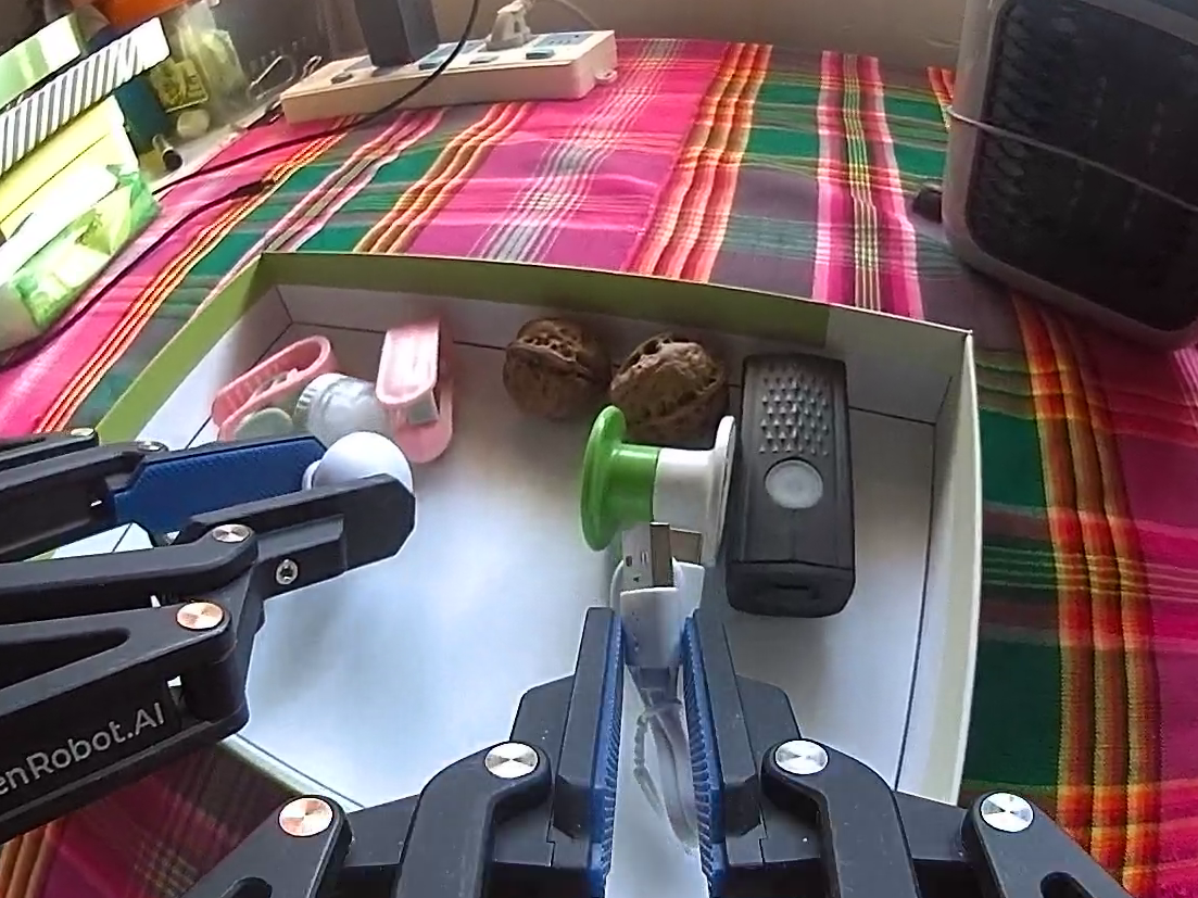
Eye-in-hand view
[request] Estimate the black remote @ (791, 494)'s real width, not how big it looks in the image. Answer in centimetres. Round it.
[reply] 3 centimetres
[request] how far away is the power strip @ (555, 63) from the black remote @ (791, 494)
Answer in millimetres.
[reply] 324 millimetres
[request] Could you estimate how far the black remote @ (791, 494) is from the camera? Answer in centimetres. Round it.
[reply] 14 centimetres
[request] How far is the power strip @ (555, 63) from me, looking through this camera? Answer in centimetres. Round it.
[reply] 34 centimetres
